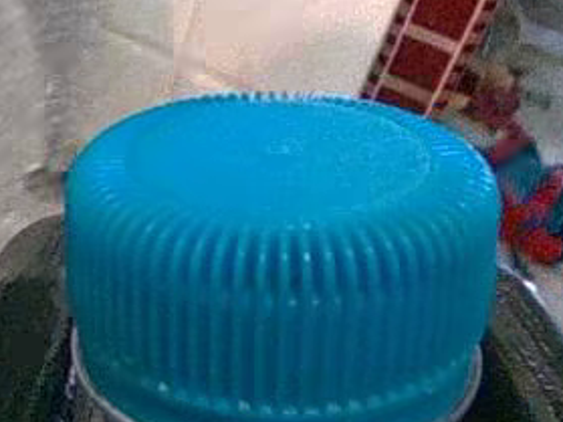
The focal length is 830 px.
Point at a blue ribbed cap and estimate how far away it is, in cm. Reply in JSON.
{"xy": [283, 255], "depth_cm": 5.5}
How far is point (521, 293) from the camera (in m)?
0.075
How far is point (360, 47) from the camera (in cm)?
64.5
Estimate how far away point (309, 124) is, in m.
0.072
